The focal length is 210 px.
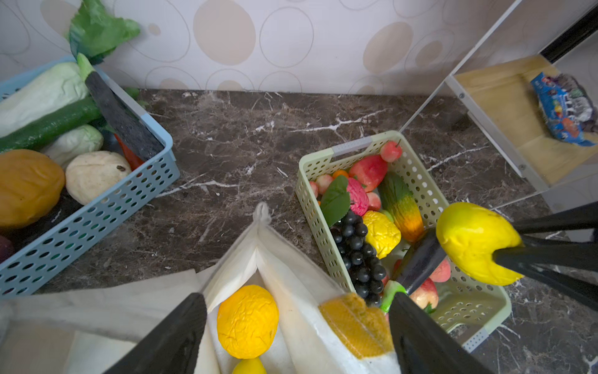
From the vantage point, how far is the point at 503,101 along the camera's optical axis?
1.095 ft

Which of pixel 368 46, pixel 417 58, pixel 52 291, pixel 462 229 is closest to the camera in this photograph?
pixel 462 229

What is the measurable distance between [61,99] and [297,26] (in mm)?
373

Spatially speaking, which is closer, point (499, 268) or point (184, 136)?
point (499, 268)

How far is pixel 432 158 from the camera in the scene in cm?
48.4

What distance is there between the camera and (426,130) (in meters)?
0.52

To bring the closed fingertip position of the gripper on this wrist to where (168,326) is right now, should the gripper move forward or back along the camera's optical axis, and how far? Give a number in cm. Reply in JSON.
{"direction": "back", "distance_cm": 2.2}

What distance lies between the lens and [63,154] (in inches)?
11.13

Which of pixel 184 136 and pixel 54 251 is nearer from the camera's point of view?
pixel 54 251

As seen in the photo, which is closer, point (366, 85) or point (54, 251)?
point (54, 251)

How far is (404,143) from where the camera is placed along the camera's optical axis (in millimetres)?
369

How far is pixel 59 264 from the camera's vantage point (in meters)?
0.25

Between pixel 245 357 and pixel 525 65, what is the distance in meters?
0.65

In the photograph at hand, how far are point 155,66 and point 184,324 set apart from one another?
1.527 feet

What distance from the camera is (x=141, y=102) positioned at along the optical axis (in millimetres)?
390

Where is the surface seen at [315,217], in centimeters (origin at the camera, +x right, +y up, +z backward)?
(2.8, -4.3, -31.6)

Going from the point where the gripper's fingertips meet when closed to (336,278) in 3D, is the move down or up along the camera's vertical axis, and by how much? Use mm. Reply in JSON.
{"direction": "down", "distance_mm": 70}

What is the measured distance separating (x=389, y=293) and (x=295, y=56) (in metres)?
0.43

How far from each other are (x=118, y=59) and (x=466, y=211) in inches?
21.44

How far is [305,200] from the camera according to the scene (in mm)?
338

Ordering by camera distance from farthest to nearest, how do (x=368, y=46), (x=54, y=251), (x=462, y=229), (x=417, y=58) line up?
(x=417, y=58) → (x=368, y=46) → (x=54, y=251) → (x=462, y=229)

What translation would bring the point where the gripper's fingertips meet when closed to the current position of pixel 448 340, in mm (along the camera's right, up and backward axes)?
(50, 5, 27)

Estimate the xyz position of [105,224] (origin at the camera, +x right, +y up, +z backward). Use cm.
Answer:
(-25.3, -4.6, -27.6)

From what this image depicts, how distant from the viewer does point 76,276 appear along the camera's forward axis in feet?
0.89

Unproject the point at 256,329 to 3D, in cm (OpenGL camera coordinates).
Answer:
(-4.4, -14.5, -22.9)

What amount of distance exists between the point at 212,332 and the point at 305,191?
215 mm

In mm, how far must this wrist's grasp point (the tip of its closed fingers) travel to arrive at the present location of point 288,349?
231
